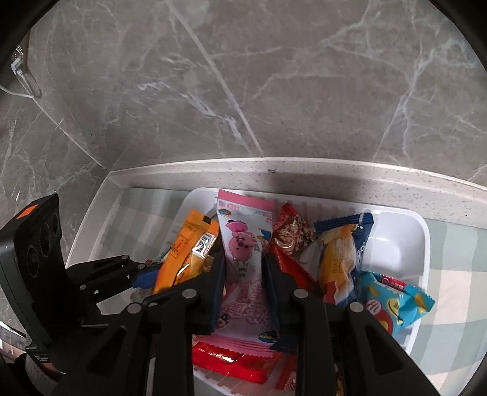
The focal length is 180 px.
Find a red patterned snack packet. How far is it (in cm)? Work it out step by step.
Location: (293, 234)
Edge pixels: (277, 218), (303, 247)
Span in pixels = √((303 − 277)² + (247 − 218)²) = 39 px
True span ≈ 3.6 cm
Depth = focal length × true span ÷ span in pixels = 180 × 3.6 ÷ 39 = 16.6 cm
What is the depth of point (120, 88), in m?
0.15
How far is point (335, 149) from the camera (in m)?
0.13
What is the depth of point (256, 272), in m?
0.11
